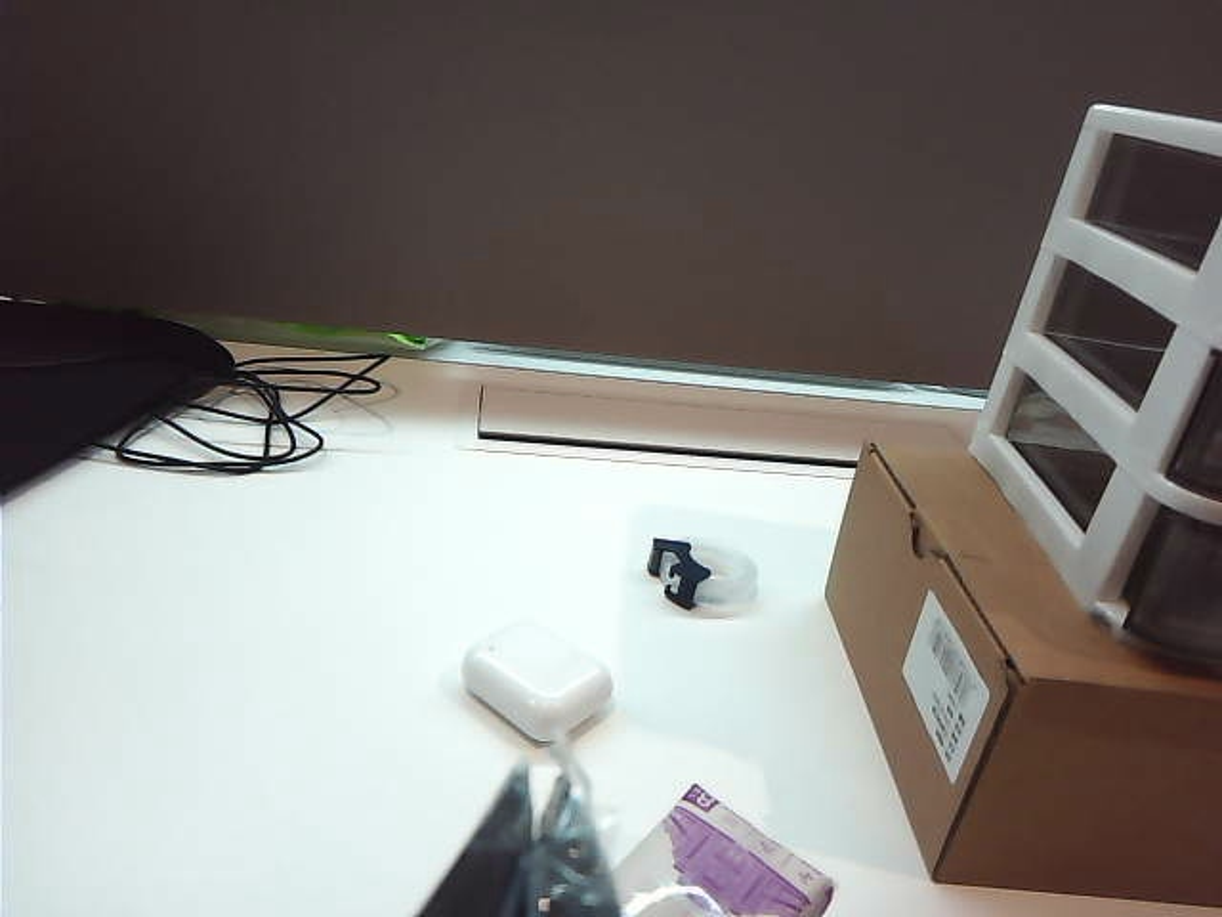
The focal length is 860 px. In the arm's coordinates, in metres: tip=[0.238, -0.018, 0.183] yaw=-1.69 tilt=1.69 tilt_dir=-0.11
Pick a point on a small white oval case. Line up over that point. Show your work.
Small white oval case: at (537, 681)
Going straight down, the gripper lands: below the image
Gap right in the image ≈ -0.010 m
Gap up in the image ≈ 0.202 m
Image right, in the arm's axes = (cos(yaw), sin(yaw)) = (cos(-1.69), sin(-1.69)) = (-0.119, -0.993)
Image up, in the arm's axes = (-sin(yaw), cos(yaw)) = (0.993, -0.119)
Move = gap right · image right + gap up · image up = -0.010 · (-0.119, -0.993) + 0.202 · (0.993, -0.119) = (0.202, -0.014) m
New position = tip + move = (0.238, -0.018) + (0.202, -0.014) = (0.440, -0.032) m
Length of the move = √(0.202² + (-0.014)²) = 0.202 m
Already lined up (within 0.02 m)? 0.202 ≥ 0.02, so no
